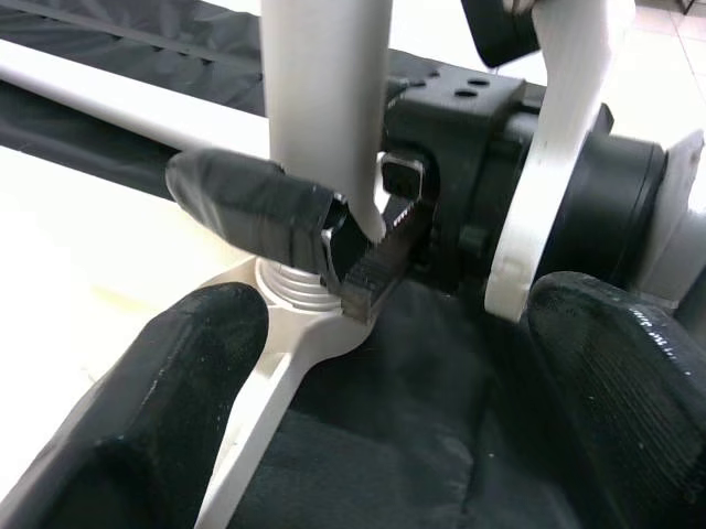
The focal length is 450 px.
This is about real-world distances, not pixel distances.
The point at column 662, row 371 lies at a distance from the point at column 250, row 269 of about 13.6 cm.
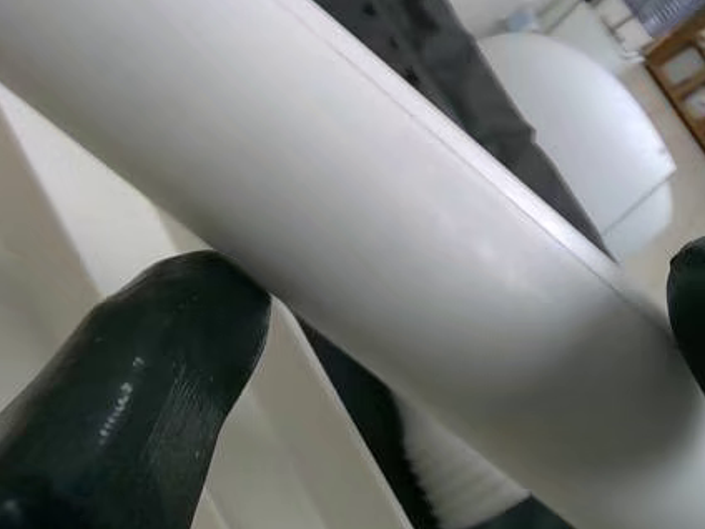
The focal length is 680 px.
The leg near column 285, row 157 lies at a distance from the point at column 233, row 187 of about 0.7 cm.
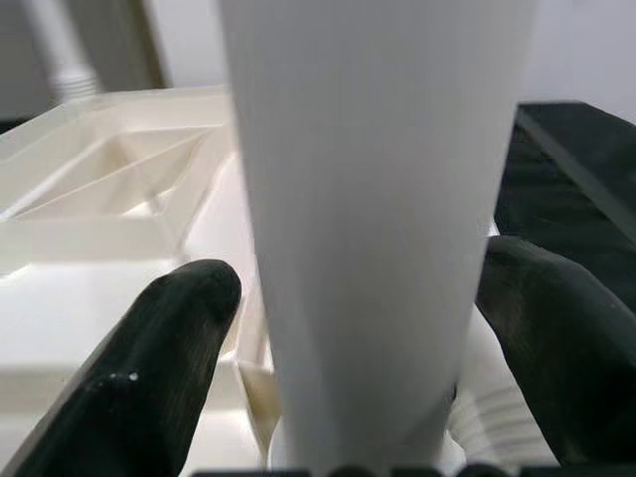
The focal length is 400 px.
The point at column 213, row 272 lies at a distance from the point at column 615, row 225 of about 32.2 cm.
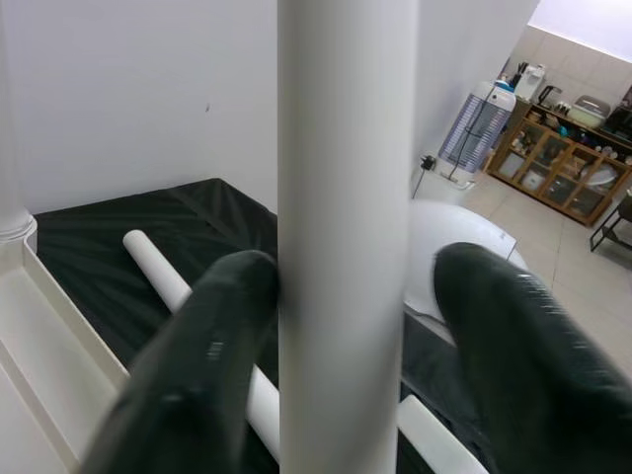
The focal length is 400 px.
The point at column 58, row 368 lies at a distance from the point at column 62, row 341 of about 2.9 cm.
